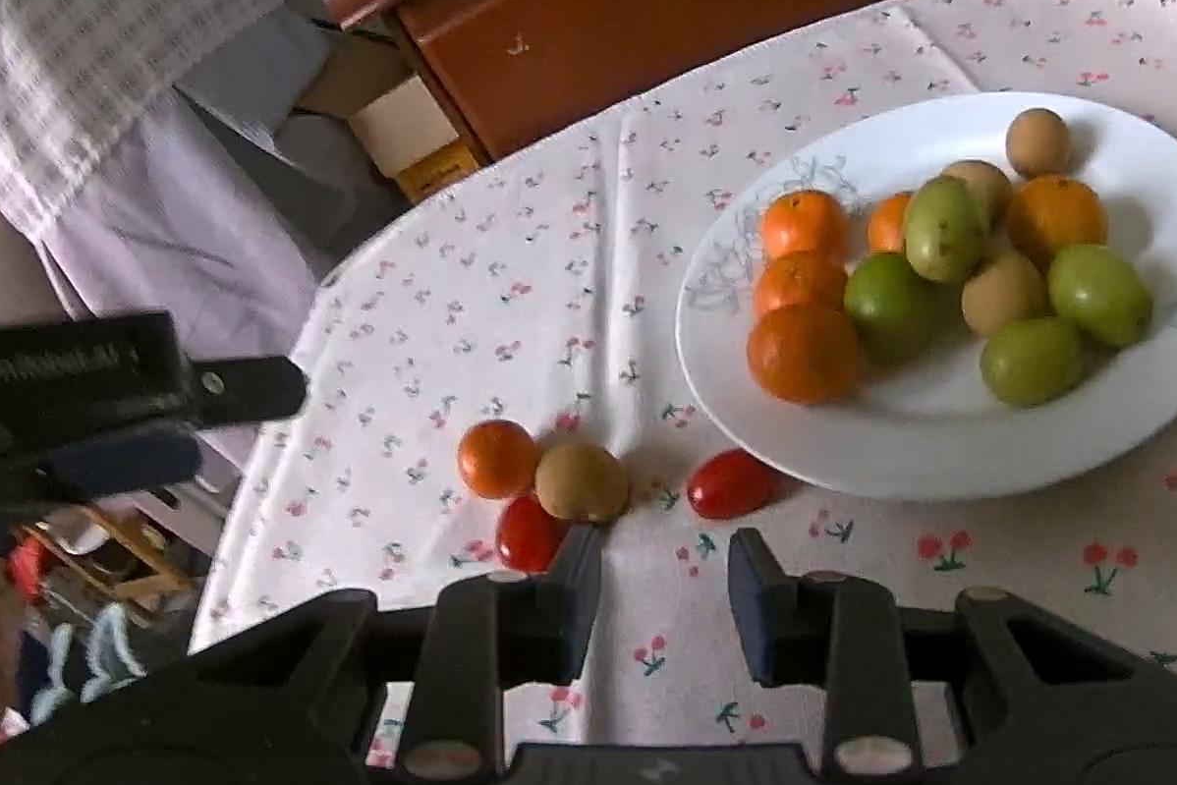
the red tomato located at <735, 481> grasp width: 25 millimeters
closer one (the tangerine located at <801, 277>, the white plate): the white plate
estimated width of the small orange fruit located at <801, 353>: 32 millimeters
